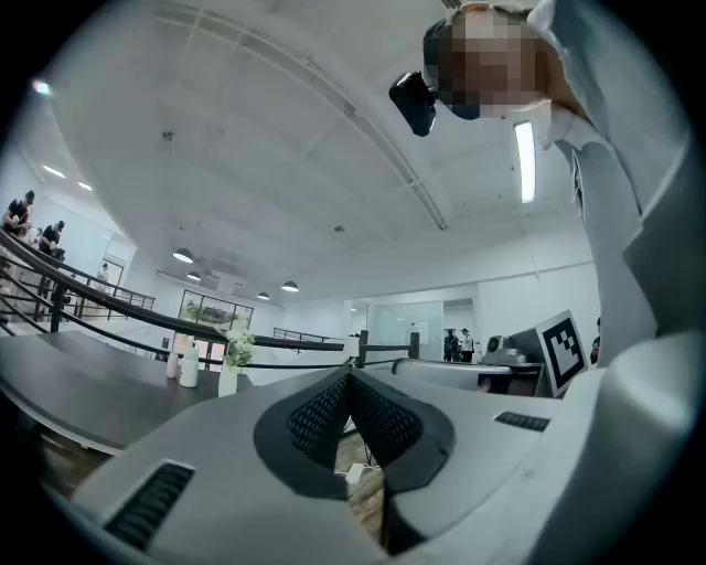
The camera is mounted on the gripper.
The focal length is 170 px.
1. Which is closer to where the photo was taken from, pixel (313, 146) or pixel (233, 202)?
pixel (313, 146)
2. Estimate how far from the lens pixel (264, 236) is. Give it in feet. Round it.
approx. 15 ft
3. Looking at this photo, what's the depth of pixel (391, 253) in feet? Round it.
approx. 14 ft
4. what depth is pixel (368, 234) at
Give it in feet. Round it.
approx. 14 ft
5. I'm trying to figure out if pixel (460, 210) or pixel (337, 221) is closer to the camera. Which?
pixel (460, 210)
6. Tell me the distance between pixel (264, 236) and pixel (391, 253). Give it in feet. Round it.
approx. 12 ft
